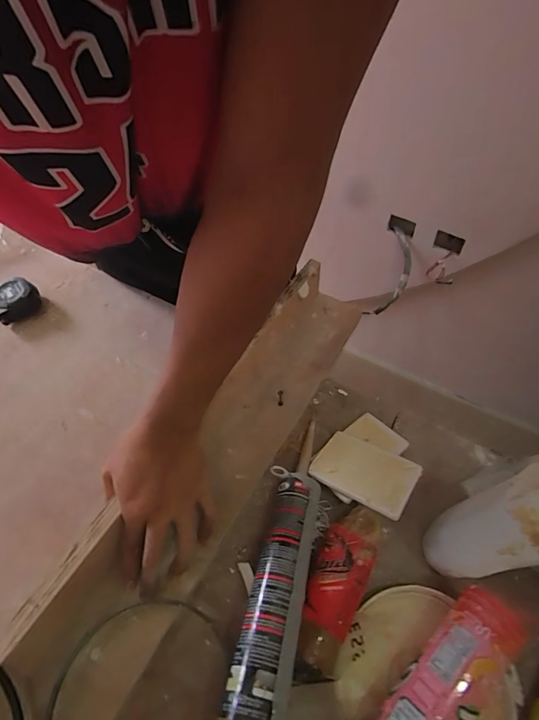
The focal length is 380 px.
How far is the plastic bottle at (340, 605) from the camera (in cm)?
40.3
